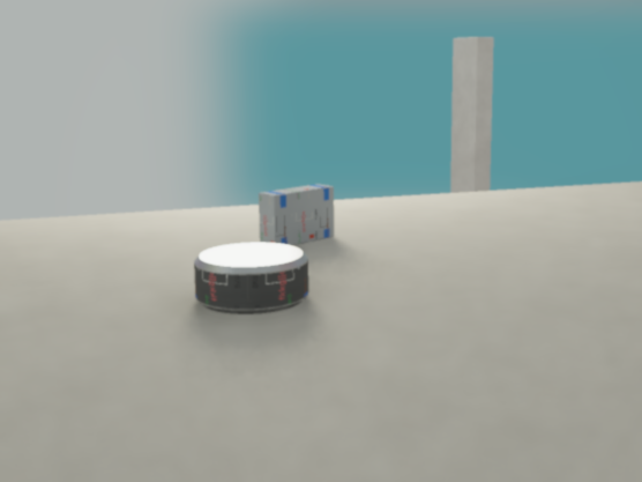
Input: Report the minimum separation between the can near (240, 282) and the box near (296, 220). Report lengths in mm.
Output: 124
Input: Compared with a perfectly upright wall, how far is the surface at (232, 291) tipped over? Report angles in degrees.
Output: 0
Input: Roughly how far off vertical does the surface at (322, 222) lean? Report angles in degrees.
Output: 0
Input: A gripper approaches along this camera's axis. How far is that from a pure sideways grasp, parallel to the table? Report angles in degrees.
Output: 12
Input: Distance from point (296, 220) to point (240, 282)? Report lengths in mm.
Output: 230
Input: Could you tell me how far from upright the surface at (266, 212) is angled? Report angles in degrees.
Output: 0
